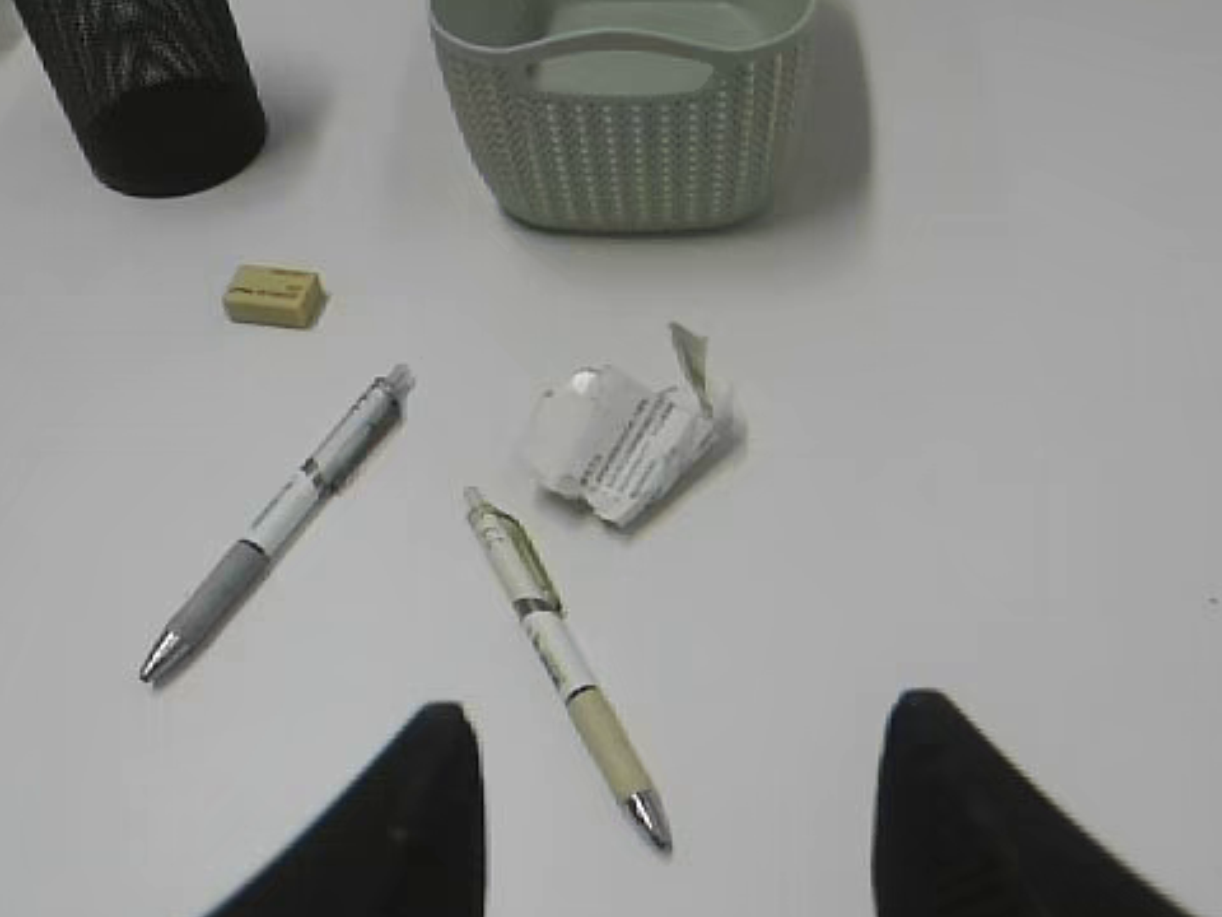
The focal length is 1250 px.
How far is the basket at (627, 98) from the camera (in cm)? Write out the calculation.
Physical size ~ 13.4 cm
Edge pixels: (451, 100), (803, 100)
Apparent size = 803 - 451 = 352 px
Depth = focal length * physical size / apparent size = 1250 * 13.4 / 352 = 47.6 cm
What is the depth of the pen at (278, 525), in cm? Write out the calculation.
Physical size ~ 14.5 cm
Edge pixels: (144, 681), (408, 375)
Apparent size = sqrt((408 - 144)**2 + (681 - 375)**2) = 404 px
Depth = focal length * physical size / apparent size = 1250 * 14.5 / 404 = 44.9 cm
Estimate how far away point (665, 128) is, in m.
0.469
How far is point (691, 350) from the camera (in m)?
0.451
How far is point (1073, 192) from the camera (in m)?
0.527
